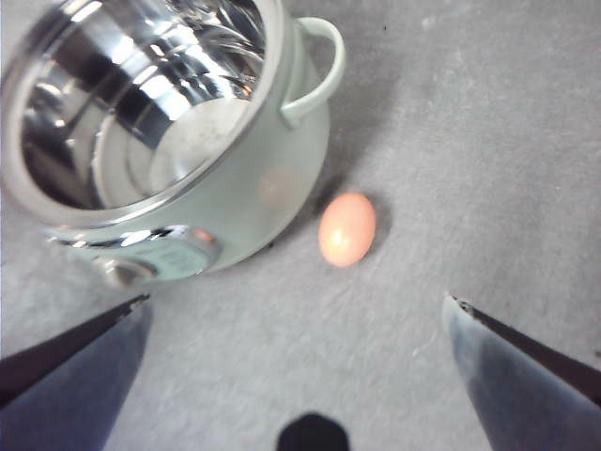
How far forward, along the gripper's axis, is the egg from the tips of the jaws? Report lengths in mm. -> 177 mm
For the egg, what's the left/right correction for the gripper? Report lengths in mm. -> right: 30 mm
